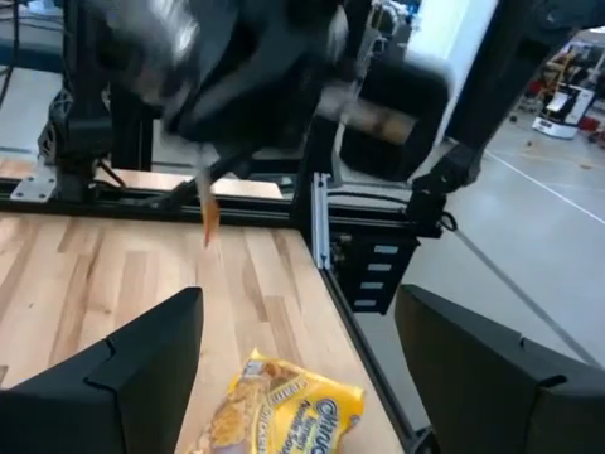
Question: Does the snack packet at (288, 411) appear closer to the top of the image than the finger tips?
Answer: no

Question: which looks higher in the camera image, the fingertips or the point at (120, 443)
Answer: the fingertips

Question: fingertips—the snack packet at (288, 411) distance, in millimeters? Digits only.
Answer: 272

